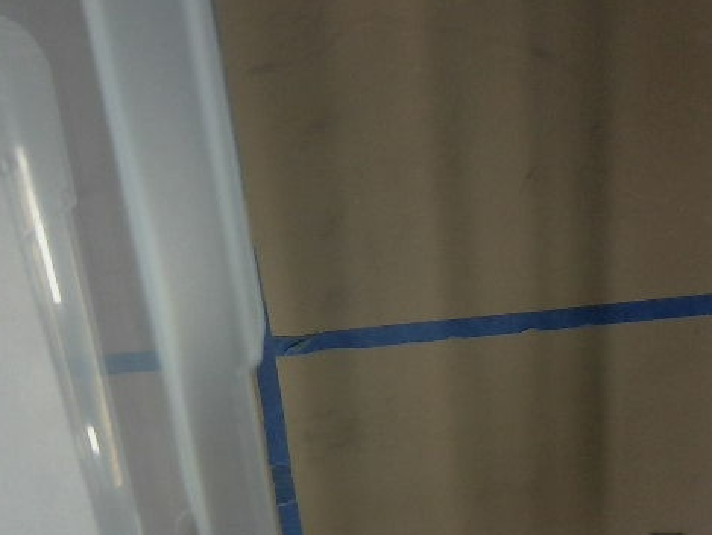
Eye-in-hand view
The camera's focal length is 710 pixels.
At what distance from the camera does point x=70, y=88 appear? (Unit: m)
0.286 meters

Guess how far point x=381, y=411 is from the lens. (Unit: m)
0.329 meters

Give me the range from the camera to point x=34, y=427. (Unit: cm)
32.5 centimeters

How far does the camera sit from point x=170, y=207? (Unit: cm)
29.1 centimeters

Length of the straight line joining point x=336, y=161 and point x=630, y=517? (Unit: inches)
9.0 inches

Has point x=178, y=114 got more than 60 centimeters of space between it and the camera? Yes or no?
no

